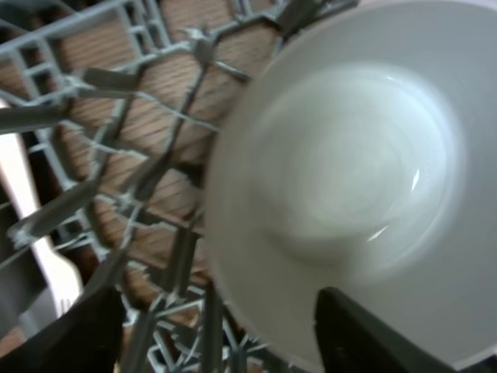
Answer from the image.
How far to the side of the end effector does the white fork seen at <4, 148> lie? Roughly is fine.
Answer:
132 mm left to line up with the white fork seen at <4, 148>.
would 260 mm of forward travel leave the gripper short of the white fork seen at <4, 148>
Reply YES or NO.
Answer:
NO
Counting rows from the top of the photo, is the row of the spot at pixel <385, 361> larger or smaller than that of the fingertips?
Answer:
The row number is larger for the spot at pixel <385, 361>.
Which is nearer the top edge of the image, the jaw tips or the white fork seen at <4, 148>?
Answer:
The white fork seen at <4, 148> is nearer the top of the image than the jaw tips.
